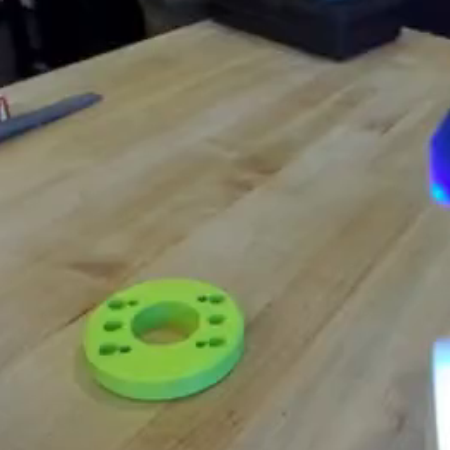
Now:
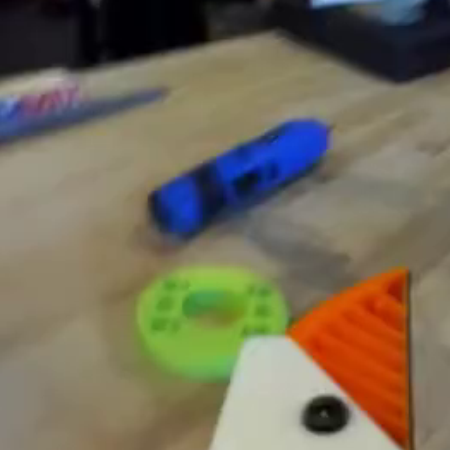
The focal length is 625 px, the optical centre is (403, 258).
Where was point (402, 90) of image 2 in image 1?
[345, 68]
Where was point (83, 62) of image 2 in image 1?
[15, 76]
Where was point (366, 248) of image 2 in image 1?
[318, 240]
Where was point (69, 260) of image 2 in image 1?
[8, 290]
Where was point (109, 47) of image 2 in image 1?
[41, 56]
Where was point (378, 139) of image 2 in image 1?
[324, 124]
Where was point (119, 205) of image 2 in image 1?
[57, 225]
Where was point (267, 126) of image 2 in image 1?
[206, 123]
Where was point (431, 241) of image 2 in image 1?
[387, 223]
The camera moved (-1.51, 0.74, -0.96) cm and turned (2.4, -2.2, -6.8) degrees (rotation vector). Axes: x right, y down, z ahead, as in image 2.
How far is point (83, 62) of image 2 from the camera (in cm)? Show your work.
Same point in image 1: (15, 76)
Lens distortion: small
Without the rotation = (15, 76) rotated by (-2.4, 2.2, 6.8) degrees = (74, 66)
Disparity in x = 74 - 83 = -9 px, too small to triangulate
Depth ≈ 256.1 cm
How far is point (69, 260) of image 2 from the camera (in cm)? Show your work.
Same point in image 1: (8, 290)
Lens distortion: small
Without the rotation = (8, 290) rotated by (-2.4, 2.2, 6.8) degrees = (38, 271)
Disparity in x = 38 - 69 = -31 px
Pixels from centre = 38 - 403 = -365 px
Depth = (focal length * move right - pixels from centre * move ahead) / disparity = (625 * (-1.51) - (-365) * (-0.96)) / (-31) = (-943.75 - 350.4) / (-31) = -1294.15 / (-31) = 41.7 cm
